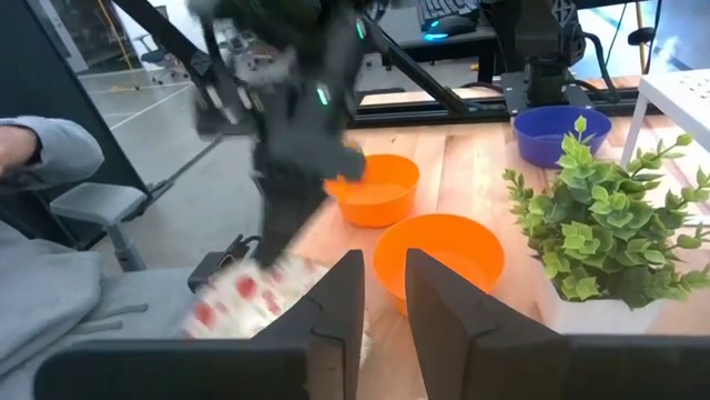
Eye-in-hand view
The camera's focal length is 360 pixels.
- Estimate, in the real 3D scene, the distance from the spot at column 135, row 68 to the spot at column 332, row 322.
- ~5.80 m
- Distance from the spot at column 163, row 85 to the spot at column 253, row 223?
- ~3.90 m
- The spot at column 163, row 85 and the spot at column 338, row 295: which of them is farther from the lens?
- The spot at column 163, row 85
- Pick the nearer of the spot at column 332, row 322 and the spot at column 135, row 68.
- The spot at column 332, row 322
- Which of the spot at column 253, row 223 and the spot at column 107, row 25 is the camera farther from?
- The spot at column 107, row 25
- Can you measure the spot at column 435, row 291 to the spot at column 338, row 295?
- ~0.02 m
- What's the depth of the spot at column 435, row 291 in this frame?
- ~0.08 m
